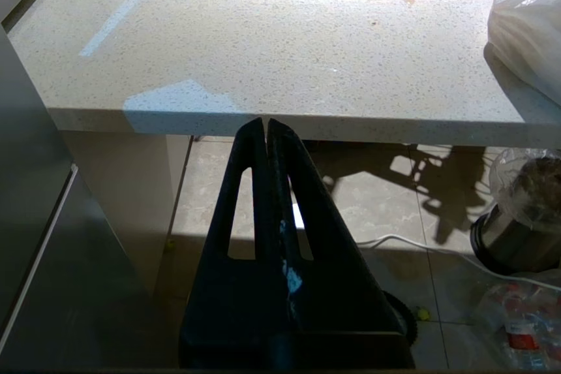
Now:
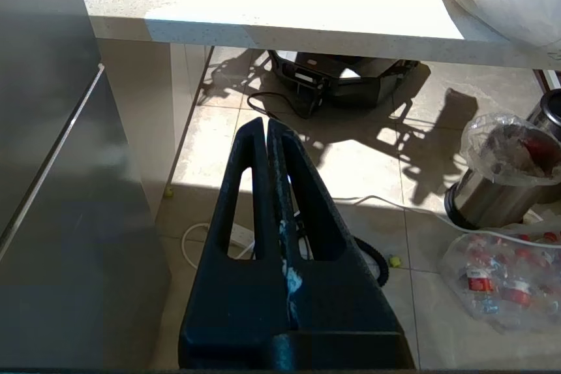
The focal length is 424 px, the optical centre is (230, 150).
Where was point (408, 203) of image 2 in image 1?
[431, 243]
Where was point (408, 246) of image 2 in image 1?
[435, 294]
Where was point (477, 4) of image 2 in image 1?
[539, 77]
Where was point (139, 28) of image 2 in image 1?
[118, 120]
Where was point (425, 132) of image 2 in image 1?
[442, 159]
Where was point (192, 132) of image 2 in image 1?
[191, 172]
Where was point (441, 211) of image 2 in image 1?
[467, 250]
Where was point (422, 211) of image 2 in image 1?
[447, 251]
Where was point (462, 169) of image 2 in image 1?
[486, 199]
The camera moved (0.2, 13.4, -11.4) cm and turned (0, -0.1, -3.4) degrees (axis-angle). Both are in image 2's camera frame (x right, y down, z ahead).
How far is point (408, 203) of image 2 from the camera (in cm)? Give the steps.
In image 1: (431, 243)
Lens distortion: small
Corrected for the turn = (431, 243) rotated by (0, 0.1, 3.4) degrees = (426, 255)
Parallax in y = 255 − 203 = 52 px
Pixels from centre = 255 − 150 = 105 px
Depth = (focal length × move down − pixels from centre × move ahead) / parallax = (424 × 13.4 − 105 × (-11.4)) / 52 = (5681.6 − (-1197)) / 52 = 6878.6 / 52 = 132.3 cm
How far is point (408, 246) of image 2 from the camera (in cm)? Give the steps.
In image 1: (435, 294)
Lens distortion: small
Corrected for the turn = (435, 294) rotated by (0, 0.1, 3.4) degrees = (427, 306)
Parallax in y = 306 − 246 = 60 px
Pixels from centre = 306 − 150 = 156 px
Depth = (focal length × move down − pixels from centre × move ahead) / parallax = (424 × 13.4 − 156 × (-11.4)) / 60 = (5681.6 − (-1778.4)) / 60 = 7460 / 60 = 124.3 cm
